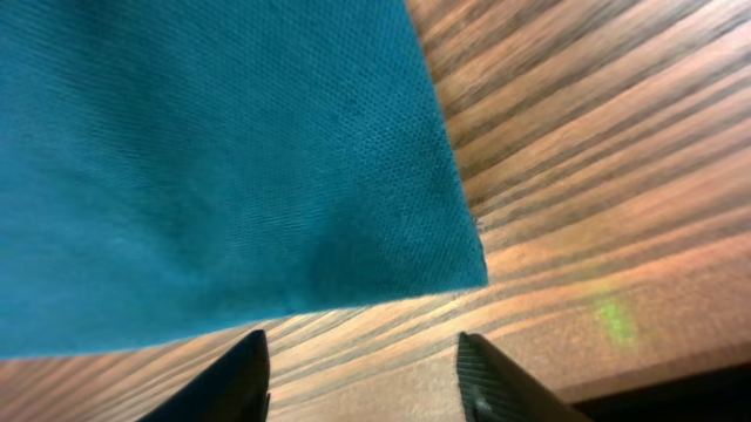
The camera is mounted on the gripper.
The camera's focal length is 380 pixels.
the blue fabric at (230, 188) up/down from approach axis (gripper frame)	up by 1.4 in
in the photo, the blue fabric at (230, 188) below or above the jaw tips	above
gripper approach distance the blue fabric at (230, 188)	0.8 in
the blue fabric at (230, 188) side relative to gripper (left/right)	left
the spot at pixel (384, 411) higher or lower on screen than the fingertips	lower
